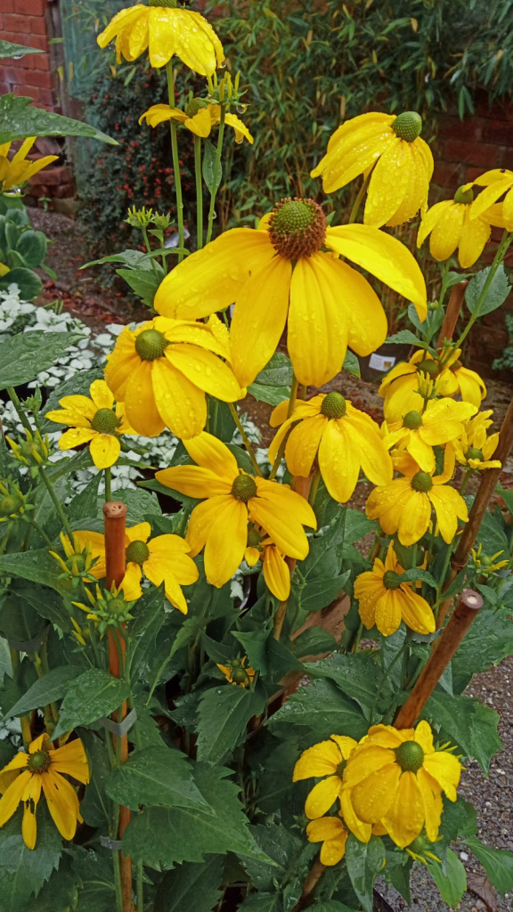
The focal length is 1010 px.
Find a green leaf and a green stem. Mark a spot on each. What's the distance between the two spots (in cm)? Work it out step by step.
Green leaf: pixel (192, 826), depth ≈ 58.1 cm
Green stem: pixel (175, 160), depth ≈ 57.3 cm
Offset across the image ≈ 38.1 cm
Depth offset = 58.1 - 57.3 = 0.8 cm
Distance = √(offset across the image² + depth offset²) = √(38.1² + 0.8²) = 38.1 cm
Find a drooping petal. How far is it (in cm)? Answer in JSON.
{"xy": [259, 317], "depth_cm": 45.4}
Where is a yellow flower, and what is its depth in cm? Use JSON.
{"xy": [298, 285], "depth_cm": 44.8}
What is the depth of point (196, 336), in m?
0.477
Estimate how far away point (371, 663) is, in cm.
66.2
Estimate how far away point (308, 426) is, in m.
0.526
